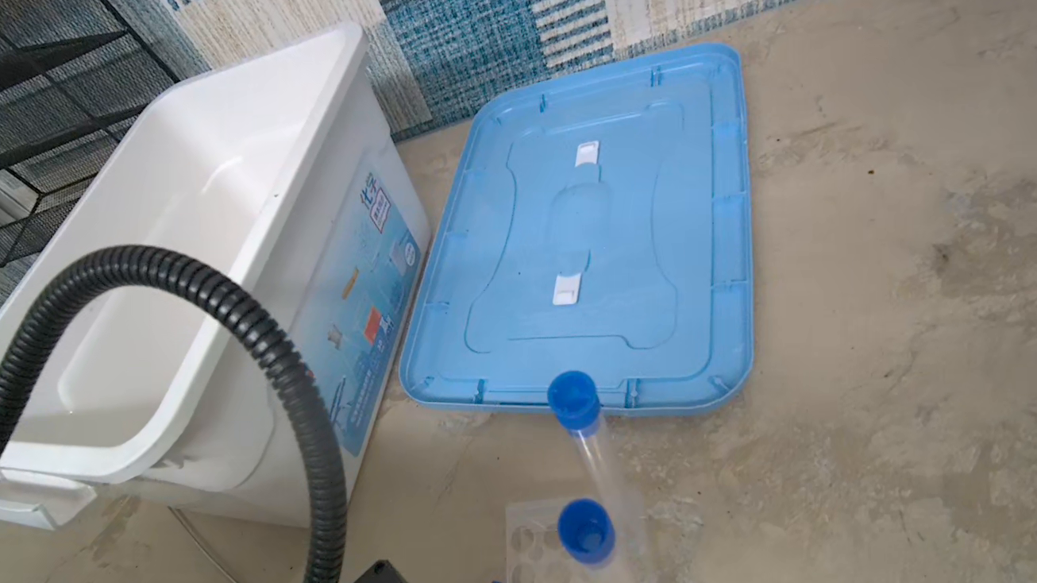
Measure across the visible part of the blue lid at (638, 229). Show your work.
Real span: about 25.1 cm
Edges: (438, 229), (749, 229)
Apparent span = 749 - 438 = 311 px
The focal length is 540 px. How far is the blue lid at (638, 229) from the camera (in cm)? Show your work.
Depth = focal length * real span / apparent span = 540 * 25.1 / 311 = 43.6 cm
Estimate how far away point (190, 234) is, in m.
0.483
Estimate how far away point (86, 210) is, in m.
0.415
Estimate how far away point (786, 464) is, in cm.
29.3
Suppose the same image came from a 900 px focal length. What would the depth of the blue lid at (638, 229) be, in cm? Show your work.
Depth = focal length * real span / apparent span = 900 * 25.1 / 311 = 72.6 cm
